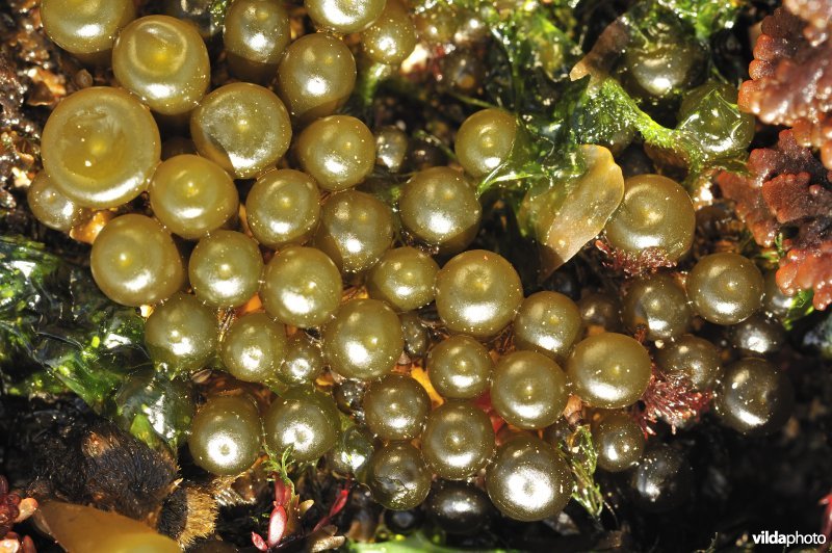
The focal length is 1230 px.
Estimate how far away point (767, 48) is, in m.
0.156
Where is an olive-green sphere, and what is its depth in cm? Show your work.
Pixel: (100, 147)
Edge pixels: (98, 208), (103, 86)
Size in pixels = sqrt((103 - 98)^2 + (208 - 86)^2) = 122 px
Actual size: about 1.5 cm
Distance from the camera = focal length * actual size / size in pixels = 1230 * 1.5 / 122 = 15.1 cm
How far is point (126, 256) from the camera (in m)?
0.151
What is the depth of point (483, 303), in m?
0.159
